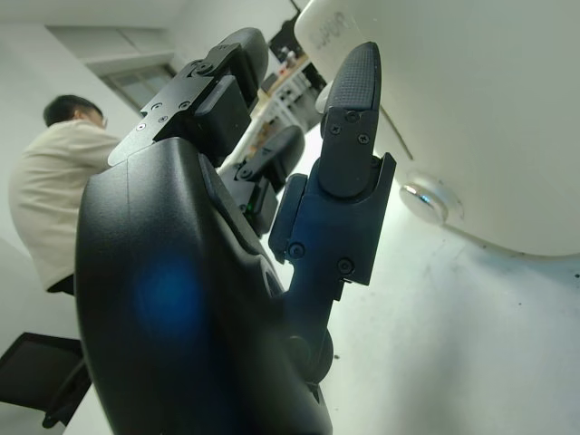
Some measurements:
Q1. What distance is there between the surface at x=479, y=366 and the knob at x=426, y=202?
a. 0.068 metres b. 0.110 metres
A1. a

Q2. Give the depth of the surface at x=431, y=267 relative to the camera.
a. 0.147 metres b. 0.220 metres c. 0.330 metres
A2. a

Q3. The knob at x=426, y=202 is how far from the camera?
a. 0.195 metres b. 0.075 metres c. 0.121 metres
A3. c

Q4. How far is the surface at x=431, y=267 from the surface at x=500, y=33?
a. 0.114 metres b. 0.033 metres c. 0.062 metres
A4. a

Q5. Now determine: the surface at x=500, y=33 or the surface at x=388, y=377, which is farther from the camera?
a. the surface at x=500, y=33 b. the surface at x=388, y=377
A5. b

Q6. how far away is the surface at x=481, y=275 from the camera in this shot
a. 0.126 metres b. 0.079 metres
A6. a

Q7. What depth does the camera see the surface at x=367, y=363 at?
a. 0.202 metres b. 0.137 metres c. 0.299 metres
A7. b

